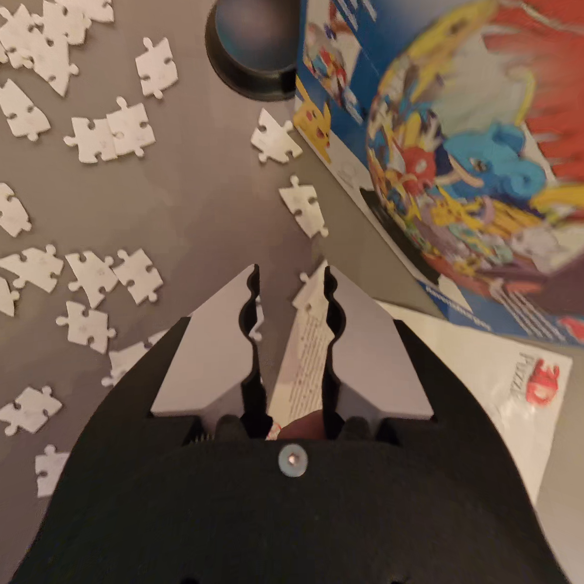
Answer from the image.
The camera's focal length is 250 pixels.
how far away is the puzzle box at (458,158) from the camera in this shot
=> approx. 9.2 cm
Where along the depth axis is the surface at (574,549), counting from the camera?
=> approx. 18.3 cm
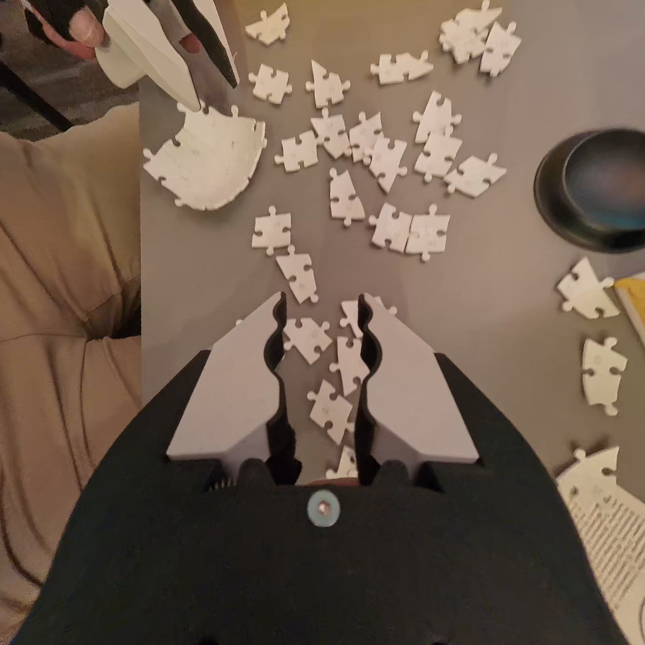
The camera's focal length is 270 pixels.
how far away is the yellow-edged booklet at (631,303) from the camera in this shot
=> approx. 17.1 cm
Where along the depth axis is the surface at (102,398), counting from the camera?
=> approx. 24.9 cm
